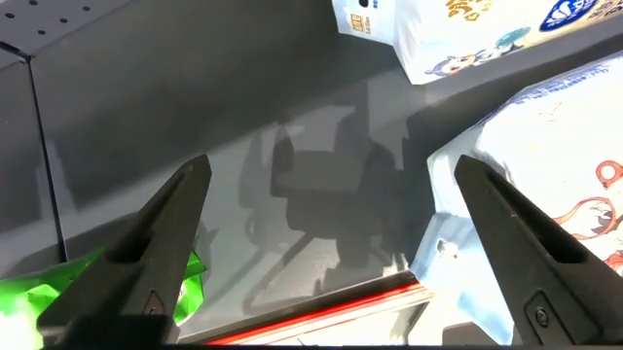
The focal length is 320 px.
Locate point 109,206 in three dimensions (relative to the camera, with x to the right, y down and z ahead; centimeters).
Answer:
(-17.2, 2.2, 26.8)

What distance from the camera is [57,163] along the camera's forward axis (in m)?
0.287

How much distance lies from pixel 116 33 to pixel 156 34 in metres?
0.045

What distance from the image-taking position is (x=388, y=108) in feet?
0.744

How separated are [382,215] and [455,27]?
0.388 feet

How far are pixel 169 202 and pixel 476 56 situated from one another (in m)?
0.184

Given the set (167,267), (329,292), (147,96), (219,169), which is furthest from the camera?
(147,96)

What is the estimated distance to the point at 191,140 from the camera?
0.258 meters

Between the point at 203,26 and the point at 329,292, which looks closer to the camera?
the point at 329,292

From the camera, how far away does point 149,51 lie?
28.2cm

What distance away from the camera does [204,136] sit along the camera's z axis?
0.255 m

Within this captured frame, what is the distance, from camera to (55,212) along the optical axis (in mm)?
281

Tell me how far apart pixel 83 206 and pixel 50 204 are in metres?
0.036

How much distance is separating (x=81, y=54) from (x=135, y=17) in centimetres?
6.4

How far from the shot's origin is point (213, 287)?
0.769 feet

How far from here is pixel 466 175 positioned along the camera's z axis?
12.0 cm

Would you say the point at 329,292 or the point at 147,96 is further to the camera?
the point at 147,96

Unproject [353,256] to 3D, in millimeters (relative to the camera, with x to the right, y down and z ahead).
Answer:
(28, 51, 216)

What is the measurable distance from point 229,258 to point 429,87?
189 millimetres

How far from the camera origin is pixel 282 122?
0.241 meters

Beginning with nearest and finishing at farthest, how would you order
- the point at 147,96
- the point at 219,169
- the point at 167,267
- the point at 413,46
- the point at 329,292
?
1. the point at 167,267
2. the point at 413,46
3. the point at 329,292
4. the point at 219,169
5. the point at 147,96

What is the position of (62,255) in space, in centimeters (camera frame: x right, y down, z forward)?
(-21.6, 6.5, 27.4)

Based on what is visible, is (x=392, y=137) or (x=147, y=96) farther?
(x=147, y=96)
